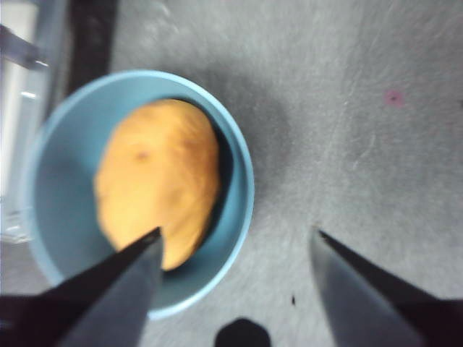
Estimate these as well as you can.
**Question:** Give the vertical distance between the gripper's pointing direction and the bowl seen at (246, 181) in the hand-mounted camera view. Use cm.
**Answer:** up 0.9 cm

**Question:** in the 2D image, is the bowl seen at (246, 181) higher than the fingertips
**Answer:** yes

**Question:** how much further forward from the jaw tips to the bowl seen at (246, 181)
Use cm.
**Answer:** 3.5 cm

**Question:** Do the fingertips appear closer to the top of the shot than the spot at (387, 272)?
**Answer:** yes

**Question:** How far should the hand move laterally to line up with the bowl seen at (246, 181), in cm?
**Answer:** right 0.5 cm

